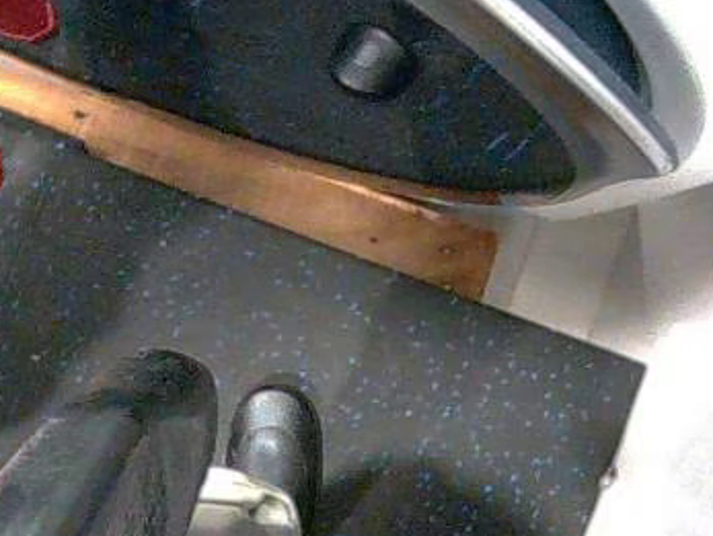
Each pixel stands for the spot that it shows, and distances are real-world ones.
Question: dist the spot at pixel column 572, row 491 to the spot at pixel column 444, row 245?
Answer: 0.218 m

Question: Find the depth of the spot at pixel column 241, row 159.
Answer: 0.687 m

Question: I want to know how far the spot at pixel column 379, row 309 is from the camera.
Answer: 0.642 m

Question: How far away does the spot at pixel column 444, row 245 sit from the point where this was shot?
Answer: 0.689 m

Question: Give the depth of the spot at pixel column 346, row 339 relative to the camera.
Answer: 0.642 m

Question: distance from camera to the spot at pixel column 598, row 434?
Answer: 0.639 m

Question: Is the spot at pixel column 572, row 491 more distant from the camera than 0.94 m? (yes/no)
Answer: no

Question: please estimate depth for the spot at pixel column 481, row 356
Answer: 0.640 m

